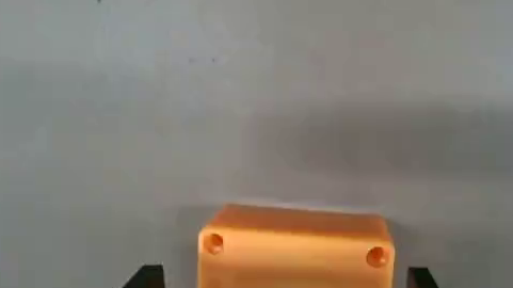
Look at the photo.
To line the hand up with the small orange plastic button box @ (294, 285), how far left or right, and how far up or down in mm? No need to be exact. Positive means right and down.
2, 7
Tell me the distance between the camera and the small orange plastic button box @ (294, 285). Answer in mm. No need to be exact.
160
